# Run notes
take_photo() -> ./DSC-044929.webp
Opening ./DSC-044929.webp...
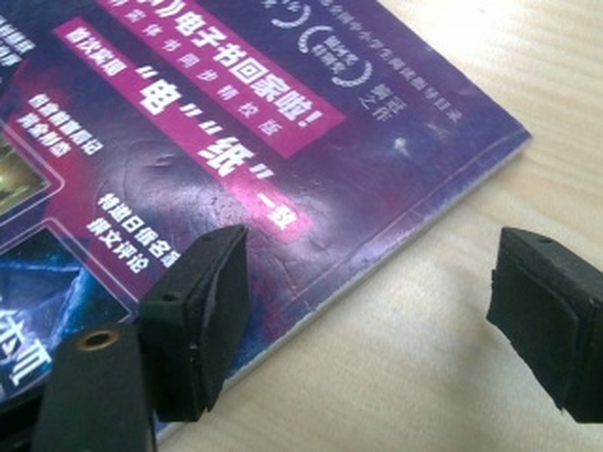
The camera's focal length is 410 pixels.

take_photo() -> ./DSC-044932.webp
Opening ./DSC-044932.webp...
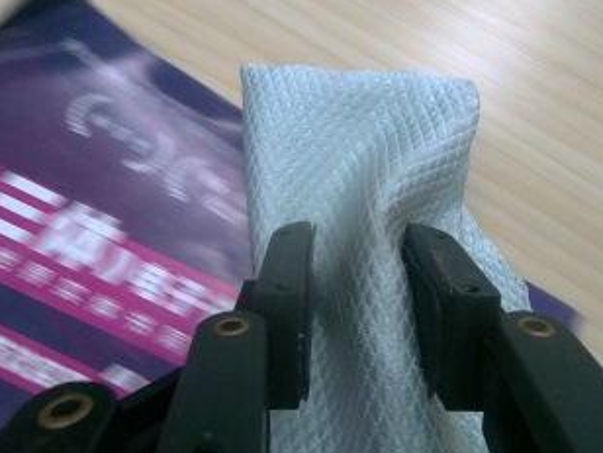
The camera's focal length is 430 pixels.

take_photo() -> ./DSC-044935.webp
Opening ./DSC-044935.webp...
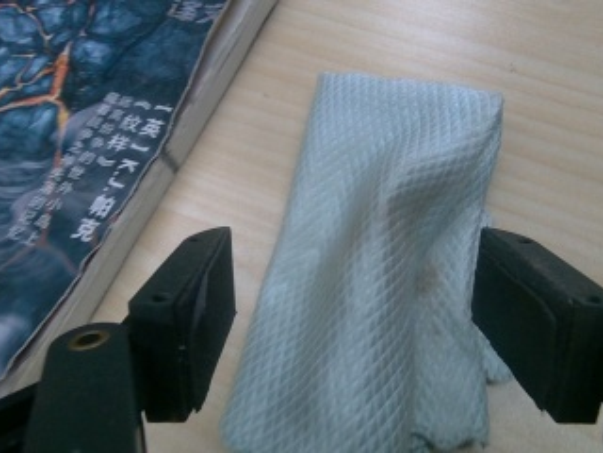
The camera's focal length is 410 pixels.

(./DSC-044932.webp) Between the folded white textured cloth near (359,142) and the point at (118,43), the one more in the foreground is the folded white textured cloth near (359,142).
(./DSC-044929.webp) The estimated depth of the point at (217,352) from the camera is 74 millimetres.
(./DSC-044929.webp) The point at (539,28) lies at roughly 144 millimetres from the camera.
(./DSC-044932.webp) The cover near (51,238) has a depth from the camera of 123 millimetres.
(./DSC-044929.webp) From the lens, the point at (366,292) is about 112 millimetres away.
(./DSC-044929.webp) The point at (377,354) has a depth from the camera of 106 millimetres.
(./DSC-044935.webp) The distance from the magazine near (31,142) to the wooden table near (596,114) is 213 millimetres.
